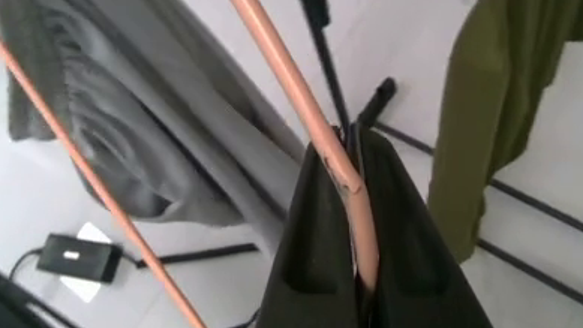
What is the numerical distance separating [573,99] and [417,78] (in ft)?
1.253

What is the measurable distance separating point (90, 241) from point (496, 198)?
1006 millimetres

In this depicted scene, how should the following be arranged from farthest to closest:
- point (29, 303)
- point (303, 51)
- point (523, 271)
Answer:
1. point (303, 51)
2. point (523, 271)
3. point (29, 303)

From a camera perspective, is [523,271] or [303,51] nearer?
[523,271]

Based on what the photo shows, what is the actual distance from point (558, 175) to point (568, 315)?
0.313m

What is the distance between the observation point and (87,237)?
4.282 feet

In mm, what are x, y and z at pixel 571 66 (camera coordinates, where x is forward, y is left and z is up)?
(1173, -695, 242)

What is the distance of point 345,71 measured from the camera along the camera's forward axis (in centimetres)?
135.4

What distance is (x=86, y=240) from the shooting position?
1.263 meters

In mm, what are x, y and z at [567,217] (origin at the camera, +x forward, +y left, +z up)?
(1053, -610, -119)

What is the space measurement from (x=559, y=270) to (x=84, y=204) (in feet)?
3.928

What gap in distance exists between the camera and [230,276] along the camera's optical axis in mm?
1174

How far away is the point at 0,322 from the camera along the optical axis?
44.2cm

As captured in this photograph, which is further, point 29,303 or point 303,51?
point 303,51

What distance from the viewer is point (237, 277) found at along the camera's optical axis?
3.830ft

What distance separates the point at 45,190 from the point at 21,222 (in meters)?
0.106

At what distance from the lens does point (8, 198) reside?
1.412 m

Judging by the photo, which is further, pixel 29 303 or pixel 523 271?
pixel 523 271

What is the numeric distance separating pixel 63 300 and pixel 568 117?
1343 millimetres

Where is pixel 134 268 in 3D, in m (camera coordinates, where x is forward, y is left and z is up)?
(1.243, 0.398, -0.265)

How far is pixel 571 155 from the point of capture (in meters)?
1.116

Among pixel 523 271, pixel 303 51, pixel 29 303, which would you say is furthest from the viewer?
pixel 303 51

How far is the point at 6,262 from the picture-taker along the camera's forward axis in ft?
4.392
